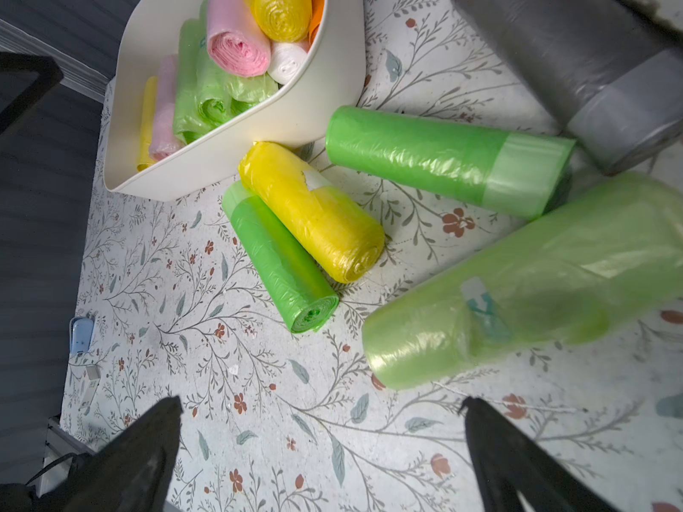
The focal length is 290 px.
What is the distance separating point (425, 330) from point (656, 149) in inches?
5.14

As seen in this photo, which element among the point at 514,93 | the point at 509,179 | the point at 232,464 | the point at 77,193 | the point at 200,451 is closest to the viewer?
the point at 509,179

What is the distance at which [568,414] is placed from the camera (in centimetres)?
15.8

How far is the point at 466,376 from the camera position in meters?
0.184

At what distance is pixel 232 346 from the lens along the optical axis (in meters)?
0.299

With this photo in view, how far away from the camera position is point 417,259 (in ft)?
0.687

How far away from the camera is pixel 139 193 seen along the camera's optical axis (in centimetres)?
34.6

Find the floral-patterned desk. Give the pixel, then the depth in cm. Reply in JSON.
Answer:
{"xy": [237, 353], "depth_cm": 29.3}

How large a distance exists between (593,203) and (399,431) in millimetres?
166

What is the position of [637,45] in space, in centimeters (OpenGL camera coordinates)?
(12.9, 8.6, -13.2)

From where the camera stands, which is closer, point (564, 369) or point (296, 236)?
point (564, 369)

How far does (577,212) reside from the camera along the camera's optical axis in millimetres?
136

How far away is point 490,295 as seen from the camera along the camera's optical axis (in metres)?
0.140

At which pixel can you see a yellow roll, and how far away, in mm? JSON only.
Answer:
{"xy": [309, 209], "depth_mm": 206}

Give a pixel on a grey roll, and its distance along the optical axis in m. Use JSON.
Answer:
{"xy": [606, 65], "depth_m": 0.138}

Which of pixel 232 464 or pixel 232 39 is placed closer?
pixel 232 39

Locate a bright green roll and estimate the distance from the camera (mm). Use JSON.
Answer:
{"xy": [278, 261], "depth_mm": 225}

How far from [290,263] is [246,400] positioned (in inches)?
5.86

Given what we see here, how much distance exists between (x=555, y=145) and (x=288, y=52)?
0.725 feet

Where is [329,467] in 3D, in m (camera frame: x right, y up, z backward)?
(-0.010, -0.152, -0.224)

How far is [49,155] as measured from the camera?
0.597 meters
